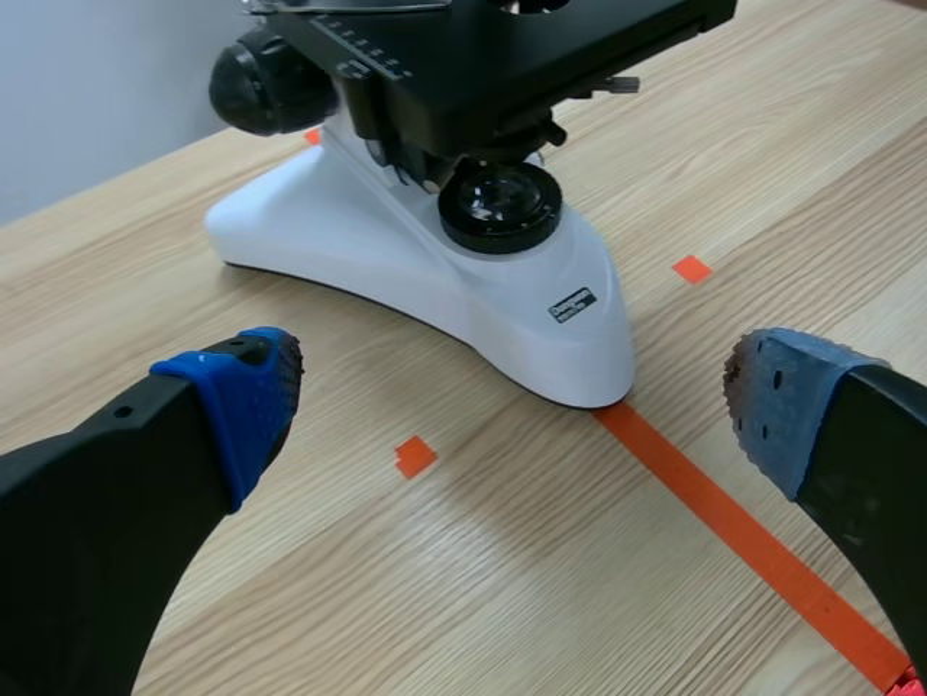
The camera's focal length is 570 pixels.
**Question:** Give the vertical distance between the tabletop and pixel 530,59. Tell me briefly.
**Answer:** Relative to the tabletop, the height of pixel 530,59 is 18.3 cm.

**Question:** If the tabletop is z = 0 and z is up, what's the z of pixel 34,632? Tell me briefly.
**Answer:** Pixel 34,632 is 21.1 cm above the tabletop.

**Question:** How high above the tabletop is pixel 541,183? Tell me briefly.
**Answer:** Measured up from the tabletop, pixel 541,183 is at 8.6 cm.

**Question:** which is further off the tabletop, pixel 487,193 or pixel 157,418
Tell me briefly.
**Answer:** The one that's higher is pixel 157,418.

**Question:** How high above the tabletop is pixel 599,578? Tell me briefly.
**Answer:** Relative to the tabletop, the height of pixel 599,578 is 0.0 cm.

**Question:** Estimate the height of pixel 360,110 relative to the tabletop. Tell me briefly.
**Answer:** Pixel 360,110 is 17.3 cm above the tabletop.

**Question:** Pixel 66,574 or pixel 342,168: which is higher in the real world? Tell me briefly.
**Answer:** Of pixel 66,574 and pixel 342,168, pixel 66,574 is higher.

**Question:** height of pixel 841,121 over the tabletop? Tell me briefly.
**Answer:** Pixel 841,121 is 0.0 cm above the tabletop.

